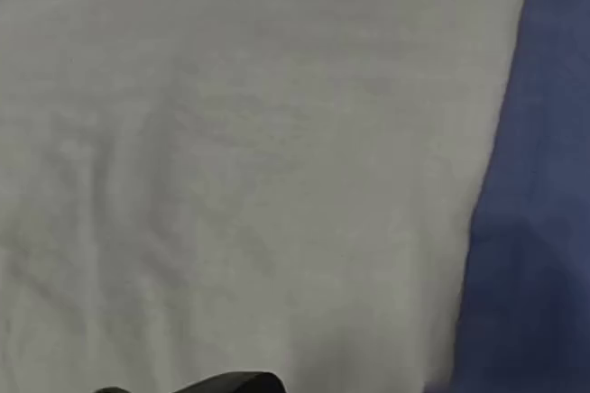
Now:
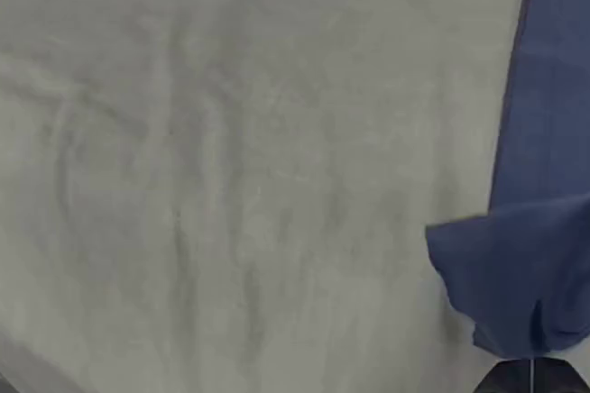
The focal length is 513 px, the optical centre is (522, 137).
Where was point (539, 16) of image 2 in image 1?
[533, 92]
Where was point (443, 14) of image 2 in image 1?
[413, 105]
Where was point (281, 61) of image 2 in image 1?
[222, 204]
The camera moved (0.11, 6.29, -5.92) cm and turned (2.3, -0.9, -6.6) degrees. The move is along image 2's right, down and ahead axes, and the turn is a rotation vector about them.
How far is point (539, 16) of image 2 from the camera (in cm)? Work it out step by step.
Match in image 1: (533, 92)
Lens distortion: small
Corrected for the turn = (533, 92) rotated by (-2.3, 0.9, 6.6) degrees = (545, 115)
Parallax in y = 115 - 16 = 99 px
Pixels from centre = 115 - 137 = -22 px
Depth = (focal length * move down - pixels from centre * move ahead) / parallax = (513 * 6.29 - (-22) * (-5.92)) / 99 = (3226.77 - 130.24) / 99 = 3096.53 / 99 = 31.3 cm
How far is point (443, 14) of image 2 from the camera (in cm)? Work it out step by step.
Match in image 1: (413, 105)
Lens distortion: small
Corrected for the turn = (413, 105) rotated by (-2.3, 0.9, 6.6) degrees = (425, 114)
Parallax in y = 114 - 14 = 100 px
Pixels from centre = 114 - 137 = -23 px
Depth = (focal length * move down - pixels from centre * move ahead) / parallax = (513 * 6.29 - (-23) * (-5.92)) / 100 = (3226.77 - 136.16) / 100 = 3090.61 / 100 = 30.9 cm
